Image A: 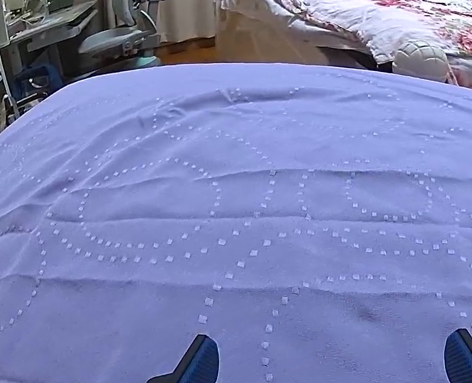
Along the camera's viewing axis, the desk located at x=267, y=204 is 21.4 cm out.
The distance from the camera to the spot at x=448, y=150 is 25.1 cm.
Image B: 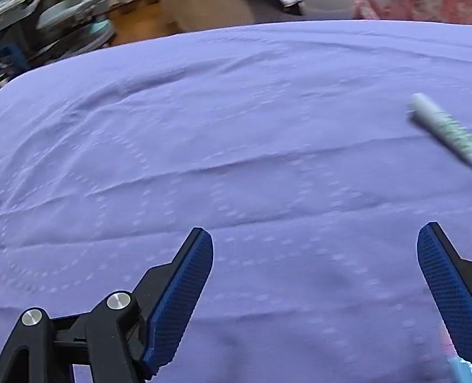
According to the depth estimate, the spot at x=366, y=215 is 17.4 cm from the camera.
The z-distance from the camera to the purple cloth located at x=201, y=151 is 23.1 cm.
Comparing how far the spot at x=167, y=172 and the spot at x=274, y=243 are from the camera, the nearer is the spot at x=274, y=243.
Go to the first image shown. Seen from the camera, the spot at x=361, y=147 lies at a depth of 25.8 cm.
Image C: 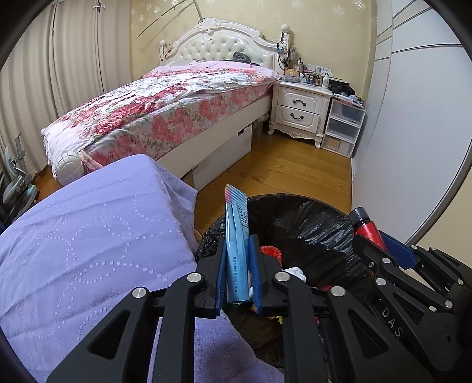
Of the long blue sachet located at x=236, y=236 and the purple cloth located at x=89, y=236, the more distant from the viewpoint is the purple cloth.
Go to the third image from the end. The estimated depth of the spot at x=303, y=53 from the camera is 92.4 cm.
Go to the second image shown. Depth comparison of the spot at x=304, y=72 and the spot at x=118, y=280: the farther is the spot at x=304, y=72.
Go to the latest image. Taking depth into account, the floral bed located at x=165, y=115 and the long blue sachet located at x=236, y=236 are 65.9 cm apart.
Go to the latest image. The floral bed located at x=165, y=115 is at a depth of 60.6 cm.
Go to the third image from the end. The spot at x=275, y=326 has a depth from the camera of 15.0 cm.
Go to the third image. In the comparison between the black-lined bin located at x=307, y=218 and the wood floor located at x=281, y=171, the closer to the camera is the black-lined bin.
